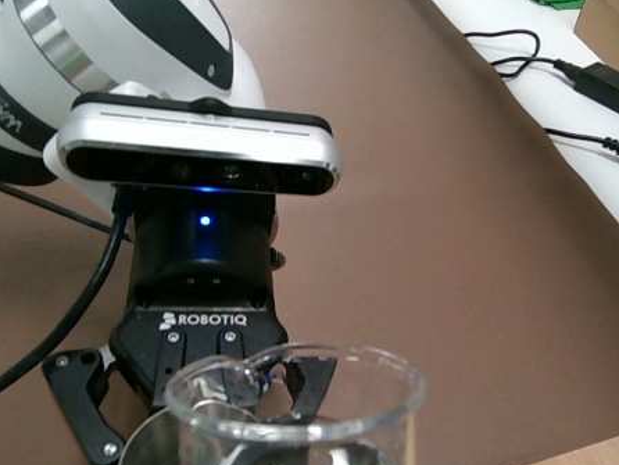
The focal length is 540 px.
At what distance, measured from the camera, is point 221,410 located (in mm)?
178

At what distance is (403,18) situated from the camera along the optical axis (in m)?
0.83

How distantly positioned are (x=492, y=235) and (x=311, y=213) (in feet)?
0.55

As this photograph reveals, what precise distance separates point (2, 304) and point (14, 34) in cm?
21.4

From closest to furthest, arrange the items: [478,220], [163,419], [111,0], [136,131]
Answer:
[163,419], [136,131], [111,0], [478,220]

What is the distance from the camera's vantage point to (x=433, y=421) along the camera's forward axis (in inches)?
13.84

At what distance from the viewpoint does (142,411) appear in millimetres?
354

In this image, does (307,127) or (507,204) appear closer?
(307,127)

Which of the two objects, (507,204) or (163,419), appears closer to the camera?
(163,419)

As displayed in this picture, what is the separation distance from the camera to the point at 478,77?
705mm

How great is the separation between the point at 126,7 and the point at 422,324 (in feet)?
0.94

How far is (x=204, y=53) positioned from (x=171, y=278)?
0.14 meters

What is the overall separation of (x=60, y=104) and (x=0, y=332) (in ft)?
0.62

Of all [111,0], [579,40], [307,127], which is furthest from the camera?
[579,40]

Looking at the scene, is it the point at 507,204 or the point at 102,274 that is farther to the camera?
the point at 507,204

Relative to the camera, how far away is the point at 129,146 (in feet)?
0.77

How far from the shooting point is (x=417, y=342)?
40.0 cm

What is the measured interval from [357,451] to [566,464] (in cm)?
26.8

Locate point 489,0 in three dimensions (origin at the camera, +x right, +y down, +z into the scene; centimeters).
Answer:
(30.7, -39.5, 90.9)

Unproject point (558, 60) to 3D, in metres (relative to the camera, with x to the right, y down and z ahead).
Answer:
(0.344, -0.238, 0.725)

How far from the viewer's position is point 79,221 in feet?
1.56

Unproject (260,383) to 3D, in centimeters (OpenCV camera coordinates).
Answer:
(-1.8, 5.7, 20.0)

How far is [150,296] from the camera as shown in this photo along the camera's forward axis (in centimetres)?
27.3
